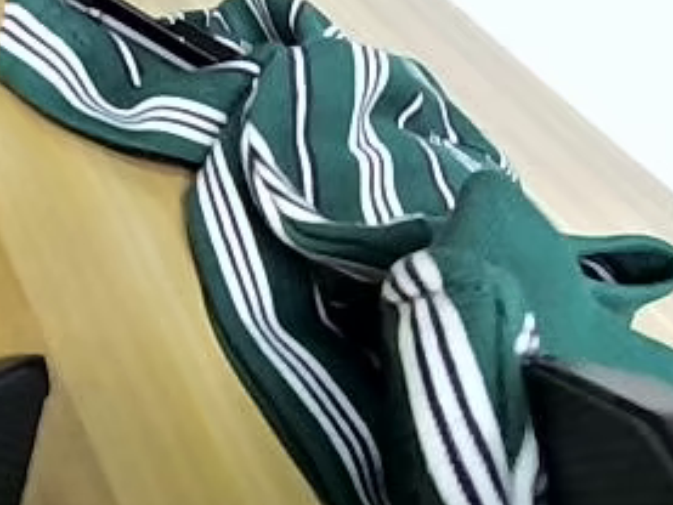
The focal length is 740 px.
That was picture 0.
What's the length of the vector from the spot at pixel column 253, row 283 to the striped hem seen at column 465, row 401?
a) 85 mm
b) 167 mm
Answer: a) 85 mm
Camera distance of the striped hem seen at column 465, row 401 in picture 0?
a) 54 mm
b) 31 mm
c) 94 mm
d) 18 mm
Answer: c) 94 mm
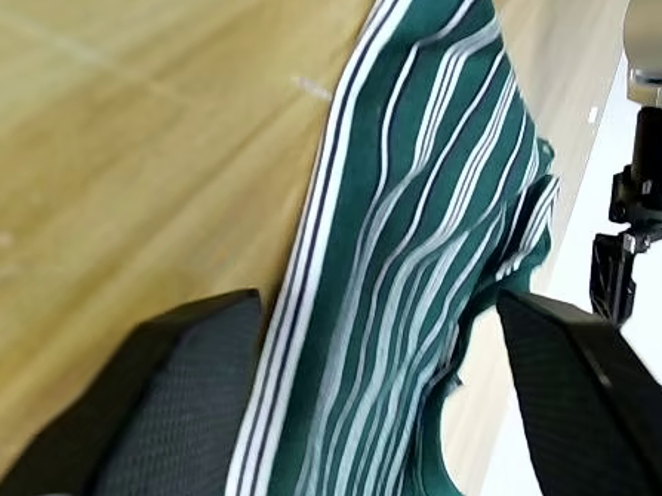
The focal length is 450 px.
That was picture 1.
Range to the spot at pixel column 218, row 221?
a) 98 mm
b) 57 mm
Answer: a) 98 mm
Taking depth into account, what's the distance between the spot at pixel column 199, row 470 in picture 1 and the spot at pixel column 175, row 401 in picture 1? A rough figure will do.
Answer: 17 mm.
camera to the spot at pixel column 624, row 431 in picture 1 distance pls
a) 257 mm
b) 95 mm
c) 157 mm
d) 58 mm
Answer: d) 58 mm
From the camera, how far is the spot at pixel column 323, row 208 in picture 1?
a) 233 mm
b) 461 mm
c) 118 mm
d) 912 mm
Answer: c) 118 mm
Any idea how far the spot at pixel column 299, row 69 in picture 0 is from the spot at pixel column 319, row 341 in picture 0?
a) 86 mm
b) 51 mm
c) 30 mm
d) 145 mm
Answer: a) 86 mm
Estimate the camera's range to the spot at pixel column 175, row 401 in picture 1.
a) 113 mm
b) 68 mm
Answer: b) 68 mm
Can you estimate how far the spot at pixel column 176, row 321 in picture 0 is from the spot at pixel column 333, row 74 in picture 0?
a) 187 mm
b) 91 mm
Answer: b) 91 mm
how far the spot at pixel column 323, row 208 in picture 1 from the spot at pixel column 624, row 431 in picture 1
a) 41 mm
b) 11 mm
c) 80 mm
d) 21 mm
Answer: c) 80 mm
